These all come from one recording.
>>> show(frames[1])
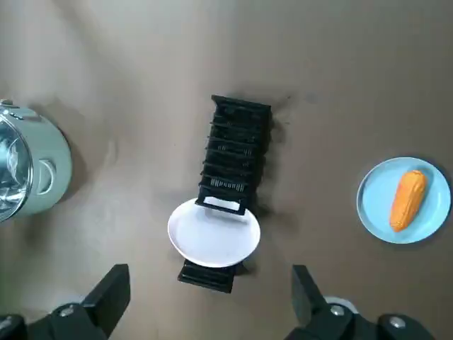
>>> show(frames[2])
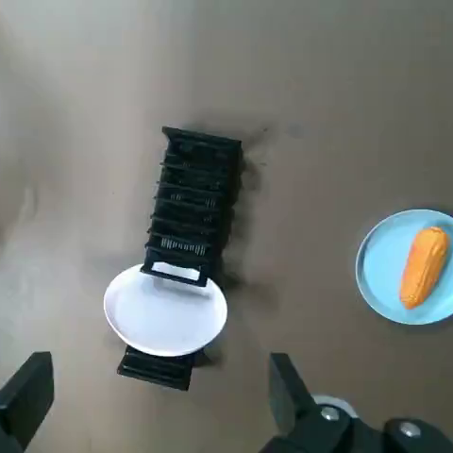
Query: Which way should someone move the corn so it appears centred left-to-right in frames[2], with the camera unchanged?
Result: left
